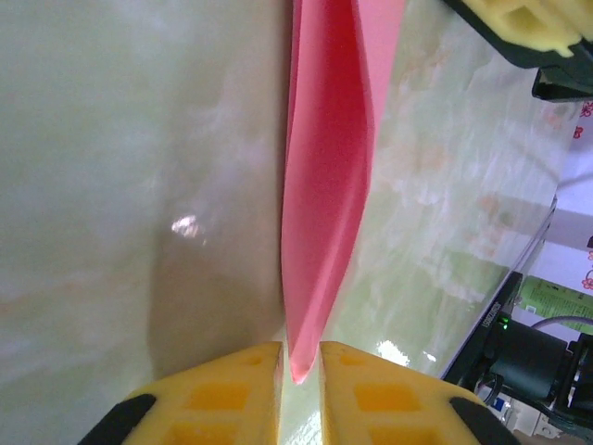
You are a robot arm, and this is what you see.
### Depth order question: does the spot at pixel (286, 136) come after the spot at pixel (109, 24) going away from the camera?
yes

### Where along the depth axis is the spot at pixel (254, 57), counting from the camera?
6.6 cm

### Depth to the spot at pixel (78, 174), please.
5.0 cm

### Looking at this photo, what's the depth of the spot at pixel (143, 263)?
6.2 cm

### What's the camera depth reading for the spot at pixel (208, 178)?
6.6 cm

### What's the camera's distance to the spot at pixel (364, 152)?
7.6 cm

